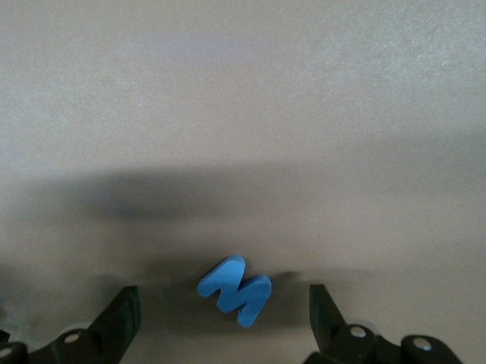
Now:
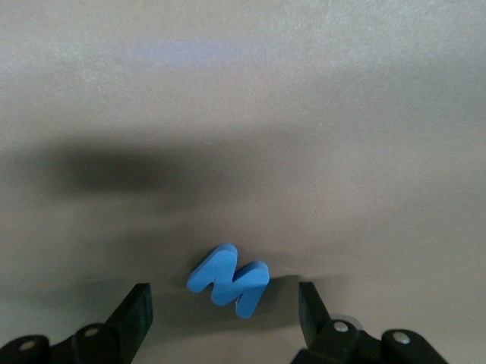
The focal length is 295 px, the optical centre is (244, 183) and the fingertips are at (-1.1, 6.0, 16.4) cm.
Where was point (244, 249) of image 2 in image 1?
[251, 262]
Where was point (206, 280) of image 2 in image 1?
[214, 286]
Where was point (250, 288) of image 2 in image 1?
[253, 298]
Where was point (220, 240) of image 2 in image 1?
[230, 251]
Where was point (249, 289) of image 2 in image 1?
[252, 299]
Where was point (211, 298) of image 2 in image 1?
[217, 304]
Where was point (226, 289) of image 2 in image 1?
[231, 297]
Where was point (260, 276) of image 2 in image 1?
[263, 288]
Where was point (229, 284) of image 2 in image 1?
[234, 293]
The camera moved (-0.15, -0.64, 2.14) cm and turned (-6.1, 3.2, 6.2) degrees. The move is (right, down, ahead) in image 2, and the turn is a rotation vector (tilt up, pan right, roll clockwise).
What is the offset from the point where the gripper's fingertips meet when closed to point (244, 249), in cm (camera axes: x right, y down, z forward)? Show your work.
Match in image 1: (251, 262)
Lens distortion: small
With the camera's turn undone = (251, 262) rotated by (6.1, -3.2, -6.2) degrees = (241, 229)
Disparity in y = 229 − 249 = -20 px
Pixels from centre = 229 − 183 = 46 px
Depth = (focal length × move down − pixels from centre × move ahead) ÷ disparity = (295 × (-0.64) − 46 × 2.14) ÷ (-20) = (-188.8 − 98.44) ÷ (-20) = -287.24 ÷ (-20) = 14.4 cm
Right of the camera = (x − centre x) × depth ÷ focal length = (244 − 244) × 14.4 ÷ 295 = 0.0 cm
Down from the camera = (y − centre y) × depth ÷ focal length = (249 − 183) × 14.4 ÷ 295 = 3.2 cm
Offset = (right, down, depth) − fingertips = (0.0, 3.2, 14.4) − (-1.1, 6.0, 16.4) = (1.1, -2.8, -2.0) cm
Is that point where the fingertips would close? no
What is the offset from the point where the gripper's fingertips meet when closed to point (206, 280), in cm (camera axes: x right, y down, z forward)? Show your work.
Match in image 1: (214, 286)
Lens distortion: small
With the camera's turn undone = (214, 286) rotated by (6.1, -3.2, -6.2) degrees = (208, 256)
Disparity in y = 256 − 280 = -24 px
Pixels from centre = 256 − 183 = 73 px
Depth = (focal length × move down − pixels from centre × move ahead) ÷ disparity = (295 × (-0.64) − 73 × 2.14) ÷ (-24) = (-188.8 − 156.22) ÷ (-24) = -345.02 ÷ (-24) = 14.4 cm
Right of the camera = (x − centre x) × depth ÷ focal length = (206 − 244) × 14.4 ÷ 295 = -1.9 cm
Down from the camera = (y − centre y) × depth ÷ focal length = (280 − 183) × 14.4 ÷ 295 = 4.7 cm
Offset = (right, down, depth) − fingertips = (-1.9, 4.7, 14.4) − (-1.1, 6.0, 16.4) = (-0.8, -1.3, -2.0) cm
Is that point where the fingertips would close? maybe
